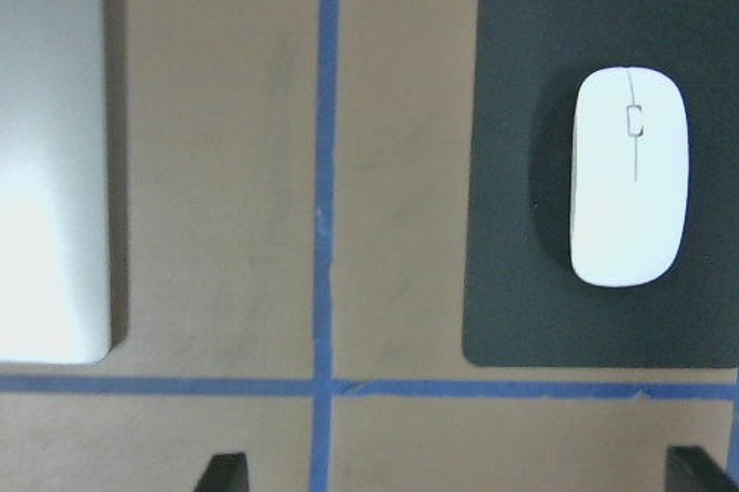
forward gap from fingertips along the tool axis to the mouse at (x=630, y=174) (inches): 7
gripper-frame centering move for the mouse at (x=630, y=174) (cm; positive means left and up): -10, 6
